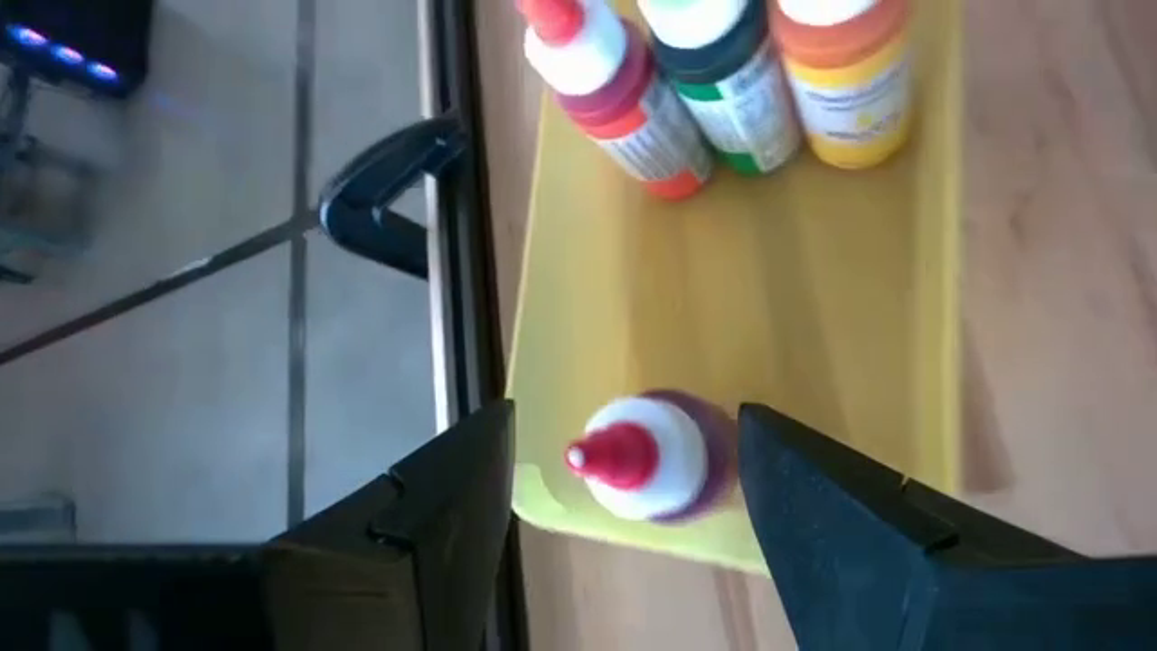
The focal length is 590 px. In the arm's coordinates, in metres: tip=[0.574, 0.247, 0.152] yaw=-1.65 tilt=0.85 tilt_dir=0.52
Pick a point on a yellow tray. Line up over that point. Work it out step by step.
Yellow tray: at (761, 292)
Where the gripper would land: (705, 450)
Offset right in the picture ≈ -0.004 m
Offset up in the picture ≈ 0.067 m
Picture right, in the arm's axes = (cos(yaw), sin(yaw)) = (cos(-1.65), sin(-1.65)) = (-0.079, -0.997)
Picture up, in the arm's axes = (-sin(yaw), cos(yaw)) = (0.997, -0.079)
Move = offset right × picture right + offset up × picture up = -0.004 × (-0.079, -0.997) + 0.067 × (0.997, -0.079) = (0.067, -0.001) m
Goal = tip + move = (0.574, 0.247) + (0.067, -0.001) = (0.641, 0.246) m
Distance to move = √(0.067² + (-0.001)²) = 0.067 m
Lined up before the move (within 0.02 m)? 0.067 ≥ 0.02, so no
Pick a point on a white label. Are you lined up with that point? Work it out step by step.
White label: at (854, 114)
Where the gripper would land: (705, 450)
Offset right in the picture ≈ 0.040 m
Offset up in the picture ≈ 0.101 m
Picture right, in the arm's axes = (cos(yaw), sin(yaw)) = (cos(-1.65), sin(-1.65)) = (-0.079, -0.997)
Picture up, in the arm's axes = (-sin(yaw), cos(yaw)) = (0.997, -0.079)
Move = offset right × picture right + offset up × picture up = 0.040 × (-0.079, -0.997) + 0.101 × (0.997, -0.079) = (0.098, -0.048) m
Goal = tip + move = (0.574, 0.247) + (0.098, -0.048) = (0.672, 0.199) m
Distance to move = √(0.098² + (-0.048)²) = 0.109 m
Lined up (within 0.02 m)? 0.109 ≥ 0.02, so no
